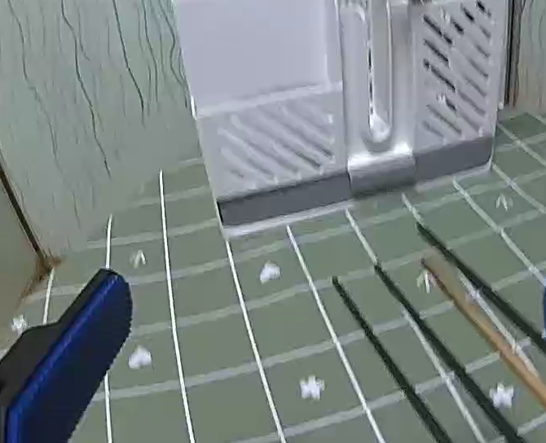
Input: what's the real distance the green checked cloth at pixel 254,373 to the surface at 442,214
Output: 7.6 inches
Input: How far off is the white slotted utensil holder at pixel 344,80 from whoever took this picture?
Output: 13.2 inches
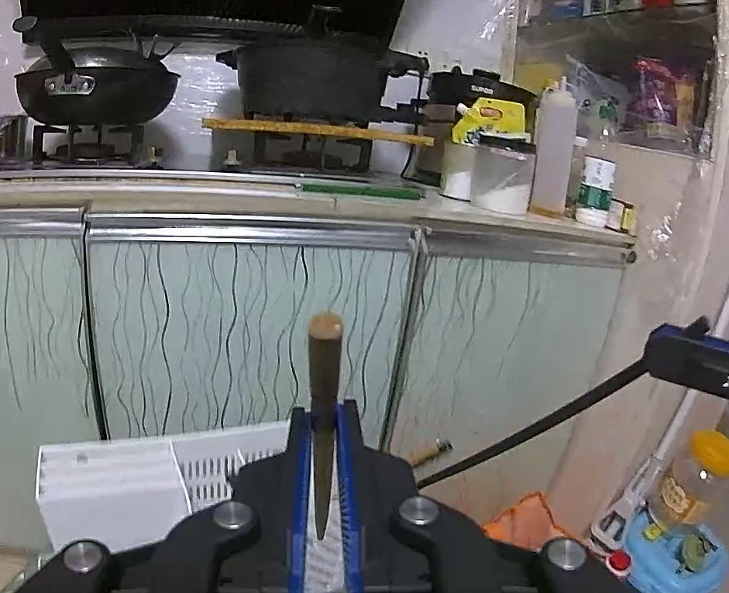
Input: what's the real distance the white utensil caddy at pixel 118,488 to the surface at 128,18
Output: 41.2 inches
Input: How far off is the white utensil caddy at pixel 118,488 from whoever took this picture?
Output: 10.5 inches
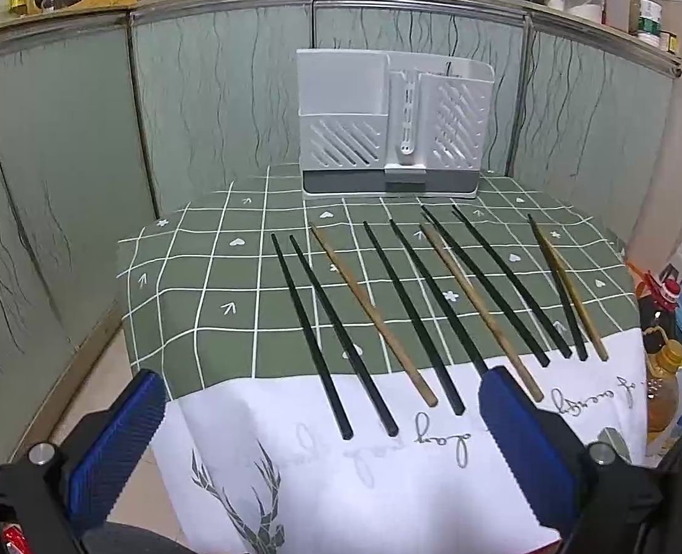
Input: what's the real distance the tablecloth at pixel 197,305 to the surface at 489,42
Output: 29.4 inches
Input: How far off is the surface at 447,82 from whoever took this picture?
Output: 15.6 inches
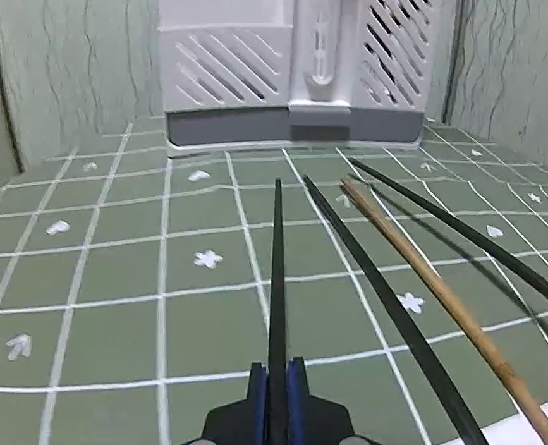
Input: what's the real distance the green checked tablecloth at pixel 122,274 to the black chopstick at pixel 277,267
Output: 3.2 inches
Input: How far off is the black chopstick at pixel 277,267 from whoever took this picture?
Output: 7.7 inches
